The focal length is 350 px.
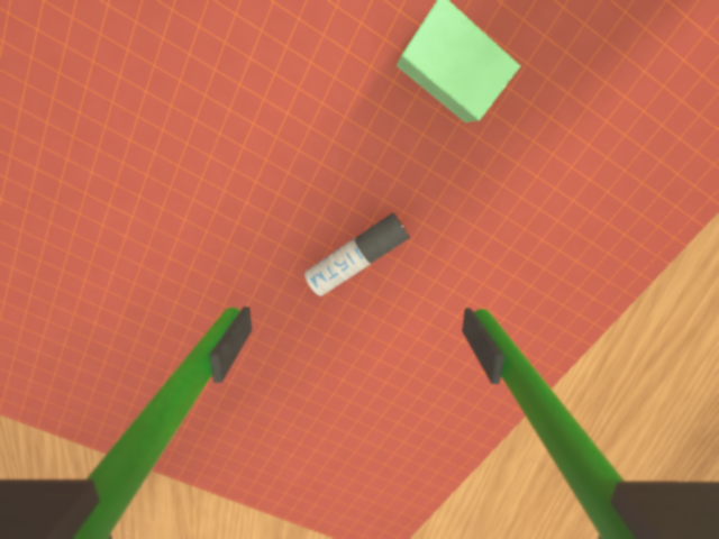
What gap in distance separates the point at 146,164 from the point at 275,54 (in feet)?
0.314

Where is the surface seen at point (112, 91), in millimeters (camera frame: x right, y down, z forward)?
(-132, -95, 186)

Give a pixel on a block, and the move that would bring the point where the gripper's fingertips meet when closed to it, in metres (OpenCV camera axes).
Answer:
(457, 62), offset (0.046, -0.112, 0.041)

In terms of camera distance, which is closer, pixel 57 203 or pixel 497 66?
pixel 497 66

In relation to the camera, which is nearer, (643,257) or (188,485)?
(643,257)

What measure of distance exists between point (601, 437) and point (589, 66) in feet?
0.876

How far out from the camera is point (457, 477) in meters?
0.289

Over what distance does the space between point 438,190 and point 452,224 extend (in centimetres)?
2.3

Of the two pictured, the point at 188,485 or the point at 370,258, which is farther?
the point at 188,485

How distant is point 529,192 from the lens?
0.206 meters

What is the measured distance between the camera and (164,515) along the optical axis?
12.05 inches

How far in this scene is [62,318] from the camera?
0.769 ft

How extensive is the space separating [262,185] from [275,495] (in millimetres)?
258

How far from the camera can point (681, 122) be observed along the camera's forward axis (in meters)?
0.193

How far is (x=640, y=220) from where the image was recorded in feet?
0.696

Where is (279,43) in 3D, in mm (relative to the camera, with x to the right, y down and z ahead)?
(-41, -116, 179)

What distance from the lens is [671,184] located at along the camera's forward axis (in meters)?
0.205

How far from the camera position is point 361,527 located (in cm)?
31.0

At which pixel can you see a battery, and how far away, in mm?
(356,254), 200 mm
